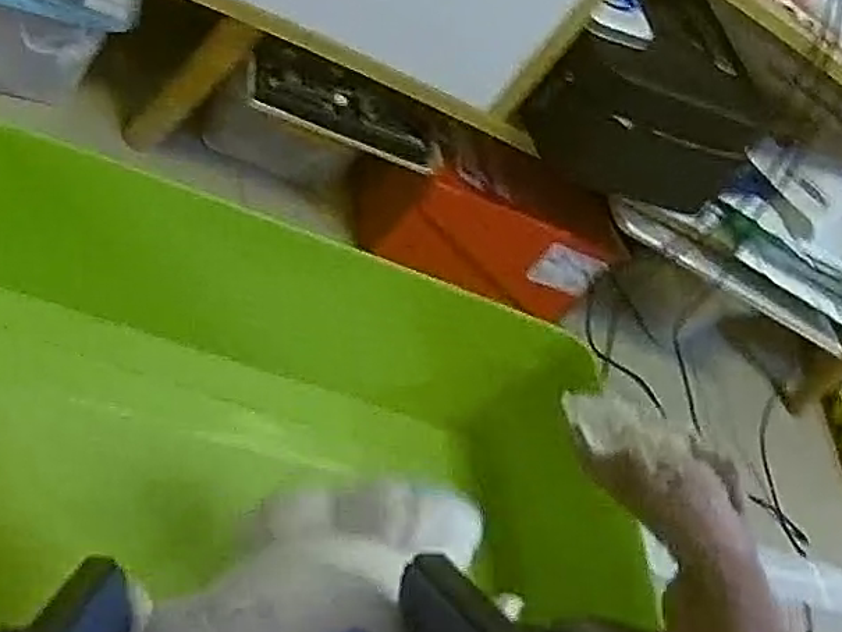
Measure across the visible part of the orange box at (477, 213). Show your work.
Real size ≈ 26.5 cm
Endpoints: (359, 168), (609, 264)
Size in pixels = √((609 - 359)² + (264 - 168)²) = 268 px
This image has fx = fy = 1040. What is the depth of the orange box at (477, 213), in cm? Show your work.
Distance from the camera = focal length × real size / size in pixels = 1040 × 26.5 / 268 = 102.8 cm
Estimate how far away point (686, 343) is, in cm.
119.6
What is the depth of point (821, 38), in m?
0.783
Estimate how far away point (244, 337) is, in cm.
39.0
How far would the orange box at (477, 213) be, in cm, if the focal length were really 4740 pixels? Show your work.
Distance from the camera = focal length × real size / size in pixels = 4740 × 26.5 / 268 = 468.7 cm
